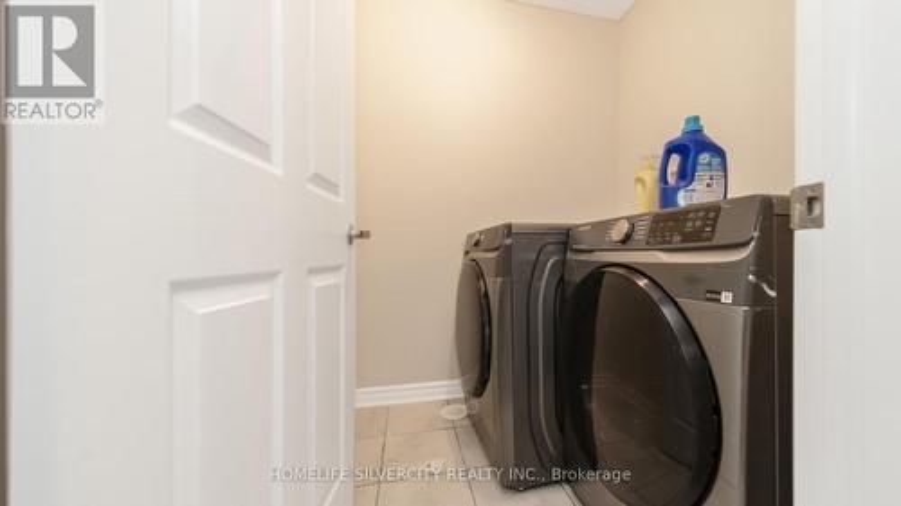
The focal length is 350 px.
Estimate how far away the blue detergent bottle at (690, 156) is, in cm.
121.7
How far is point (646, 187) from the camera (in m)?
1.505
